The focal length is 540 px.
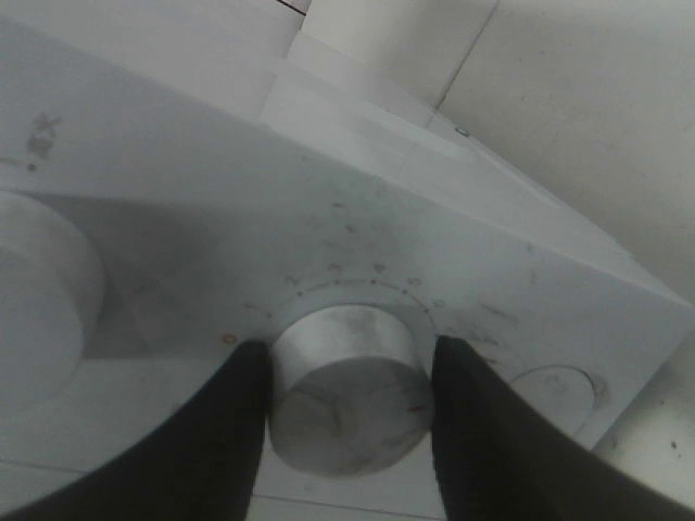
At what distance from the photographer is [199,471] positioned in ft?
0.229

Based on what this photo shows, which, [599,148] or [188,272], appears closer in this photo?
[188,272]

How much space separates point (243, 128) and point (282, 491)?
101mm

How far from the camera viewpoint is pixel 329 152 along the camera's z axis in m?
0.108

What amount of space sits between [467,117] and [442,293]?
23.5 centimetres

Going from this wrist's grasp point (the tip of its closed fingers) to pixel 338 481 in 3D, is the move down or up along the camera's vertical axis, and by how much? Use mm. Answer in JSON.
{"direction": "down", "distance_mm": 36}

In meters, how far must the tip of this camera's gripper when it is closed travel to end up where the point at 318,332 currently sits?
0.014

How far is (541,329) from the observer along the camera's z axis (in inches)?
5.51

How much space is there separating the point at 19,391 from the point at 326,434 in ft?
0.191

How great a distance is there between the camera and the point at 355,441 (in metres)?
0.116

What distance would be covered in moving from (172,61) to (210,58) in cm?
2.4

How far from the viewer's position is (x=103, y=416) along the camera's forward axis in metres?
0.124

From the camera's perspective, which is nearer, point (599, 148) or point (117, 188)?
point (117, 188)

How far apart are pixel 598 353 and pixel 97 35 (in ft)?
0.463

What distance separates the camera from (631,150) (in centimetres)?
21.7

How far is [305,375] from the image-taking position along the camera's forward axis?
0.108 metres

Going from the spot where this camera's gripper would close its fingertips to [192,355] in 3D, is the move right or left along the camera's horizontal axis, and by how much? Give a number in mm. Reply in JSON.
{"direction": "left", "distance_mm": 35}

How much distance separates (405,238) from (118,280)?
0.060 meters

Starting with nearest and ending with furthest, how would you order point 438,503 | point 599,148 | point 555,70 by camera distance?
point 438,503 → point 599,148 → point 555,70

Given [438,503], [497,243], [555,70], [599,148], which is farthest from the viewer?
[555,70]

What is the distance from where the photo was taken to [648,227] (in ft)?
0.650

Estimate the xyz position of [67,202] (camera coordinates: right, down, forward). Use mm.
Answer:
(-51, -7, 100)

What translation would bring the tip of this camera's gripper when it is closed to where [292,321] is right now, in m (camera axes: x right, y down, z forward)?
(-0.013, -0.013, 0.002)

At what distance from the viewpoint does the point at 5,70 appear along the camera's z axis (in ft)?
0.291

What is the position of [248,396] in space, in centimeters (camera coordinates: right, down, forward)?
(-1.8, 2.8, 9.8)

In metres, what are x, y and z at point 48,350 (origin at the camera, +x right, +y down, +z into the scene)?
(-0.052, 0.019, 0.094)

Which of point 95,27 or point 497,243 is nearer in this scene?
point 95,27
